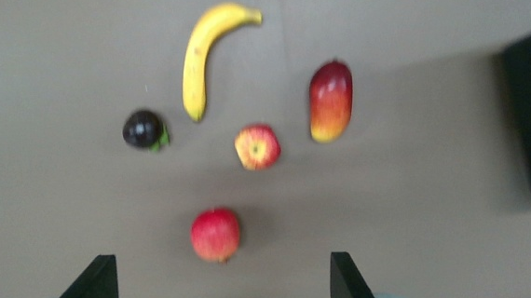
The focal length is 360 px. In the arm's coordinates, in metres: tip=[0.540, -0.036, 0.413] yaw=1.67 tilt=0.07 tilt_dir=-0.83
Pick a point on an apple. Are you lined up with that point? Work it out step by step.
Apple: at (256, 146)
Spot straight below the gripper: (255, 136)
Offset right in the picture ~ 0.002 m
Offset up in the picture ~ -0.014 m
Picture right, in the arm's axes = (cos(yaw), sin(yaw)) = (cos(1.67), sin(1.67)) = (-0.099, 0.995)
Picture up, in the arm's axes = (-sin(yaw), cos(yaw)) = (-0.995, -0.099)
Move = offset right * picture right + offset up * picture up = 0.002 * (-0.099, 0.995) + (-0.014) * (-0.995, -0.099) = (0.014, 0.003) m
New position = tip + move = (0.540, -0.036) + (0.014, 0.003) = (0.554, -0.033) m
Distance to move = sqrt(0.014**2 + 0.003**2) = 0.014 m
Lined up (within 0.02 m)? 0.014 < 0.02, so yes
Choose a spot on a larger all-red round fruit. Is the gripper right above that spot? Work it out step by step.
Larger all-red round fruit: at (215, 235)
Spot straight below the gripper: (255, 136)
Offset right in the picture ~ -0.061 m
Offset up in the picture ~ -0.148 m
Picture right, in the arm's axes = (cos(yaw), sin(yaw)) = (cos(1.67), sin(1.67)) = (-0.099, 0.995)
Picture up, in the arm's axes = (-sin(yaw), cos(yaw)) = (-0.995, -0.099)
Move = offset right * picture right + offset up * picture up = -0.061 * (-0.099, 0.995) + (-0.148) * (-0.995, -0.099) = (0.153, -0.046) m
New position = tip + move = (0.540, -0.036) + (0.153, -0.046) = (0.693, -0.082) m
Distance to move = sqrt(0.153**2 + (-0.046)**2) = 0.160 m
Lined up (within 0.02 m)? 0.160 >= 0.02, so no
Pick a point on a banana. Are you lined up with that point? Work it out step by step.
Banana: at (199, 56)
Spot straight below the gripper: (255, 136)
Offset right in the picture ~ -0.080 m
Offset up in the picture ~ 0.115 m
Picture right, in the arm's axes = (cos(yaw), sin(yaw)) = (cos(1.67), sin(1.67)) = (-0.099, 0.995)
Picture up, in the arm's axes = (-sin(yaw), cos(yaw)) = (-0.995, -0.099)
Move = offset right * picture right + offset up * picture up = -0.080 * (-0.099, 0.995) + 0.115 * (-0.995, -0.099) = (-0.107, -0.091) m
New position = tip + move = (0.540, -0.036) + (-0.107, -0.091) = (0.433, -0.127) m
Distance to move = sqrt((-0.107)**2 + (-0.091)**2) = 0.140 m
Lined up (within 0.02 m)? 0.140 >= 0.02, so no
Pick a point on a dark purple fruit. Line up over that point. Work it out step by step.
Dark purple fruit: at (145, 128)
Spot straight below the gripper: (255, 136)
Offset right in the picture ~ -0.161 m
Offset up in the picture ~ 0.011 m
Picture right, in the arm's axes = (cos(yaw), sin(yaw)) = (cos(1.67), sin(1.67)) = (-0.099, 0.995)
Picture up, in the arm's axes = (-sin(yaw), cos(yaw)) = (-0.995, -0.099)
Move = offset right * picture right + offset up * picture up = -0.161 * (-0.099, 0.995) + 0.011 * (-0.995, -0.099) = (0.005, -0.161) m
New position = tip + move = (0.540, -0.036) + (0.005, -0.161) = (0.545, -0.197) m
Distance to move = sqrt(0.005**2 + (-0.161)**2) = 0.161 m
Already lined up (within 0.02 m)? 0.161 >= 0.02, so no
